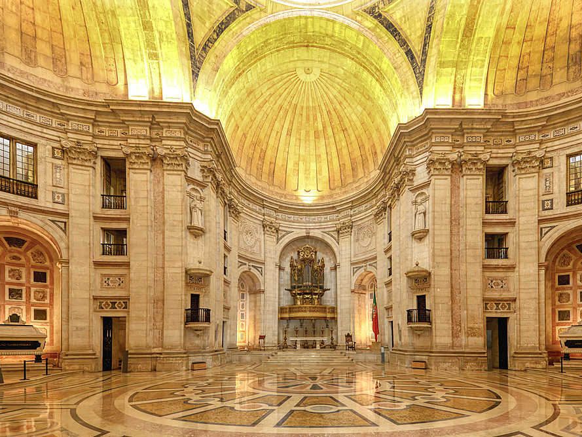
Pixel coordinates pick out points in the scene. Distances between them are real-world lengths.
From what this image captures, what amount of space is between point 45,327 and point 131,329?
12.9ft

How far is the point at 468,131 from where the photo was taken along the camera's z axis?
2068 cm

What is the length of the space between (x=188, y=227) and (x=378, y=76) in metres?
13.9

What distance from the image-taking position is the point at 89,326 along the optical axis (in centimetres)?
1904

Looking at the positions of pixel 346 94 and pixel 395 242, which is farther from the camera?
pixel 346 94

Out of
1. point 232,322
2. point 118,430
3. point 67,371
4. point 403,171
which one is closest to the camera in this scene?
point 118,430

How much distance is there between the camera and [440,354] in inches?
758

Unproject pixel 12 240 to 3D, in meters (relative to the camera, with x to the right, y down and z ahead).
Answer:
(-11.97, 0.93, 19.13)

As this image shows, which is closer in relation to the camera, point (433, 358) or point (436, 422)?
point (436, 422)

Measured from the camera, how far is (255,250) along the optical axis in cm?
3093

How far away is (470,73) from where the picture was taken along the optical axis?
21.3 metres

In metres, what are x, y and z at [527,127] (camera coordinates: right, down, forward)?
(11.06, -4.25, 20.19)

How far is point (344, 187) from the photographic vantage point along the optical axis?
1317 inches

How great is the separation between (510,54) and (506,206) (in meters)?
7.43

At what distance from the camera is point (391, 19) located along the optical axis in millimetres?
22417

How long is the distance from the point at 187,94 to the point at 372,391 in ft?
53.2

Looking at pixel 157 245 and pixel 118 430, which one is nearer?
pixel 118 430

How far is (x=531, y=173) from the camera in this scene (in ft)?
65.6

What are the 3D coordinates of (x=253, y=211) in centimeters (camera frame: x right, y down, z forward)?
(-266, -50, 3082)

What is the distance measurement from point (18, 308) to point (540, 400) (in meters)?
19.5

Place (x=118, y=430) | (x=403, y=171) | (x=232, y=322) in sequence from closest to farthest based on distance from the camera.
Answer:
(x=118, y=430) → (x=403, y=171) → (x=232, y=322)

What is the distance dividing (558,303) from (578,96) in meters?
9.23

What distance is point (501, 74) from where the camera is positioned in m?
21.5
